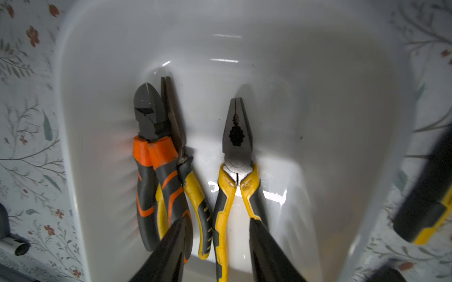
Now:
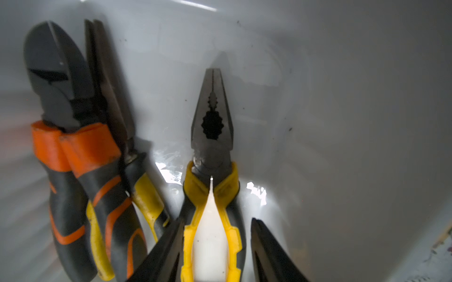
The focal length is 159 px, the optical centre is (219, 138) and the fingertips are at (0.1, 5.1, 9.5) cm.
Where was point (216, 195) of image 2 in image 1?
[241, 188]
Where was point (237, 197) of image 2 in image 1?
[258, 190]
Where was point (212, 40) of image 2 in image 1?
[236, 80]
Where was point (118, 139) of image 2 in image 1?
[176, 147]
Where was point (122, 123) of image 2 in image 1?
[179, 136]
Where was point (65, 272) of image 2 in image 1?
[141, 238]
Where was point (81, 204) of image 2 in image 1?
[153, 190]
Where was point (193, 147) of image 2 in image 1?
[224, 152]
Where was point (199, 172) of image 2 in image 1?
[228, 170]
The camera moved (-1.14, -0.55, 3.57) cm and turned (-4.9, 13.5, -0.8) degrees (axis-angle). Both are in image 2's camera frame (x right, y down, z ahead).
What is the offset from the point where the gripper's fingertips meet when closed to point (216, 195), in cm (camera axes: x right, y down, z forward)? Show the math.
In image 1: (241, 188)
Lens distortion: small
With the camera's turn undone = (241, 188) rotated by (4.9, -13.5, 0.8) degrees = (203, 173)
Shift in y = 173 - 195 = -22 px
Pixels from centre = 173 - 138 = 35 px
Depth = (focal length · move down - pixels from centre · move ahead) / shift = (159 · (-0.55) - 35 · 3.57) / (-22) = (-87.45 - 124.95) / (-22) = -212.4 / (-22) = 9.7 cm
Right of the camera ≈ -0.2 cm
Down from the camera ≈ 3.3 cm
From the fingertips = (right, down, depth) - fingertips = (-0.2, 3.3, 9.7) - (0.1, 5.1, 9.5) = (-0.3, -1.8, 0.2) cm
Between the fingers? maybe
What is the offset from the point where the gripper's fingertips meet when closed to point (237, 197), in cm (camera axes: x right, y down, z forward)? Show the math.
In image 1: (258, 190)
Lens distortion: small
With the camera's turn undone = (258, 190) rotated by (4.9, -13.5, 0.8) degrees = (219, 174)
Shift in y = 174 - 197 = -23 px
Pixels from centre = 174 - 138 = 36 px
Depth = (focal length · move down - pixels from centre · move ahead) / shift = (159 · (-0.55) - 36 · 3.57) / (-23) = (-87.45 - 128.52) / (-23) = -215.97 / (-23) = 9.4 cm
Right of the camera ≈ 1.1 cm
Down from the camera ≈ 3.3 cm
From the fingertips = (right, down, depth) - fingertips = (1.1, 3.3, 9.4) - (0.1, 5.1, 9.5) = (1.0, -1.8, -0.1) cm
Between the fingers? maybe
